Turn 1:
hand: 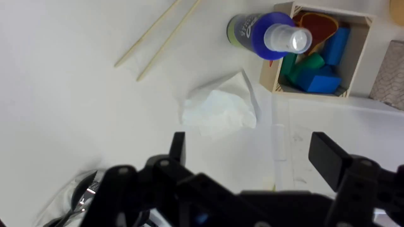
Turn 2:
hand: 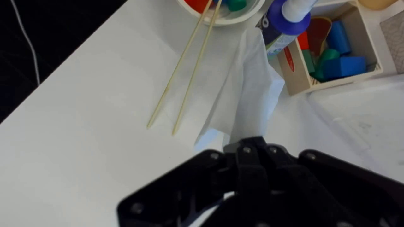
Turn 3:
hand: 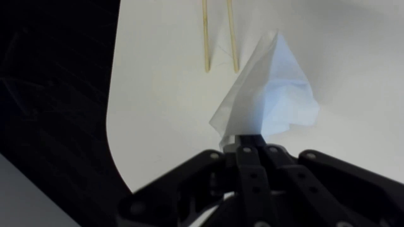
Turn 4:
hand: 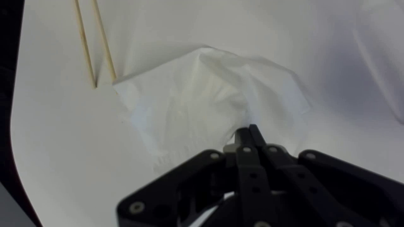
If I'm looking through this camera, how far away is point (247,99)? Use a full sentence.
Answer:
Relative to the camera, point (247,99) sits at a depth of 202 millimetres.
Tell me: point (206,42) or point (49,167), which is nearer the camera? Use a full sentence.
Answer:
Checking point (206,42) against point (49,167), the one with less depth is point (206,42).
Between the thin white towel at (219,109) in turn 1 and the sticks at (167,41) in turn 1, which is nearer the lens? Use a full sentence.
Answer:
The nearer to the camera, of the sticks at (167,41) in turn 1 and the thin white towel at (219,109) in turn 1, is the sticks.
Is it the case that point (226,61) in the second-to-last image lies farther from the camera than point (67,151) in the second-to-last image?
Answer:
nope
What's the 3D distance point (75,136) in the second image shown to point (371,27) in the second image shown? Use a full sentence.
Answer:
Taking depth into account, point (75,136) in the second image shown and point (371,27) in the second image shown are 566 millimetres apart.
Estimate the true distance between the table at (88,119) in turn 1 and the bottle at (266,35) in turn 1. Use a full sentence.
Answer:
The actual distance between the table at (88,119) in turn 1 and the bottle at (266,35) in turn 1 is close to 330 millimetres.
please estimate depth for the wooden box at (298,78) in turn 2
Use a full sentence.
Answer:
Looking through the camera, the wooden box at (298,78) in turn 2 is about 369 millimetres away.
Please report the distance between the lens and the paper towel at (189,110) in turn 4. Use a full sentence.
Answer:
The estimated depth of the paper towel at (189,110) in turn 4 from the camera is 234 millimetres.
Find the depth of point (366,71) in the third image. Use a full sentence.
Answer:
Point (366,71) in the third image is at a depth of 238 millimetres.
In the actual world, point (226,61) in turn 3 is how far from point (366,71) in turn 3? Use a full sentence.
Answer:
As the crow flies, point (226,61) in turn 3 to point (366,71) in turn 3 is 153 millimetres.
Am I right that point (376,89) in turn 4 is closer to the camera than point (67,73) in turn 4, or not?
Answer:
yep
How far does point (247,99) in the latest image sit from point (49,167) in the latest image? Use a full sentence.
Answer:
distance from point (49,167) in the latest image to point (247,99) in the latest image is roughly 356 millimetres
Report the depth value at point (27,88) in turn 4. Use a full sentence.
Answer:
Point (27,88) in turn 4 has a depth from the camera of 361 millimetres.
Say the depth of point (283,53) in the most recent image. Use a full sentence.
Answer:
The depth of point (283,53) in the most recent image is 192 millimetres.
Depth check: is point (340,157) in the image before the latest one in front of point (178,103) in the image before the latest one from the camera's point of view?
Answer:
yep
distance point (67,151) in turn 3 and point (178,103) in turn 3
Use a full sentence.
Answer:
Measured in 3D, the distance from point (67,151) in turn 3 to point (178,103) in turn 3 is 2112 millimetres.
